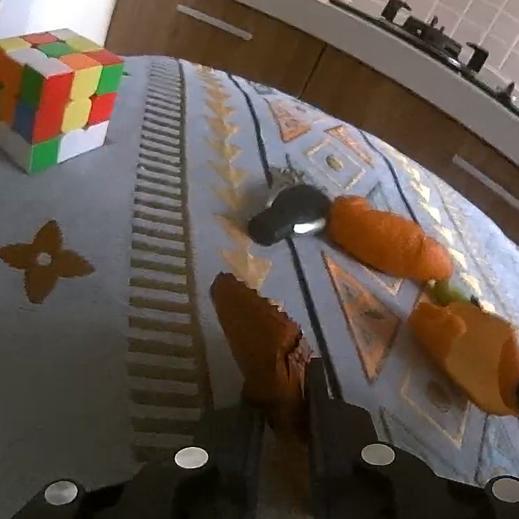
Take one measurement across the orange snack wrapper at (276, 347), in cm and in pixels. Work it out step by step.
Physical span ≈ 1.8 cm
Opposite edges: (235, 361), (303, 339)
Span in pixels = √((303 - 235)² + (361 - 339)²) = 71 px
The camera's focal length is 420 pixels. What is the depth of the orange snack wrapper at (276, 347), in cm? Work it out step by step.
Distance from the camera = focal length · physical span / span in pixels = 420 · 1.8 / 71 = 10.6 cm
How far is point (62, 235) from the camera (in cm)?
16.6
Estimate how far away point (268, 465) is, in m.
0.140
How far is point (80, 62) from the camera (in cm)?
16.5
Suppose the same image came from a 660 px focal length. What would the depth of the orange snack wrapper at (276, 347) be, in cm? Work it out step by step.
Distance from the camera = focal length · physical span / span in pixels = 660 · 1.8 / 71 = 16.7 cm
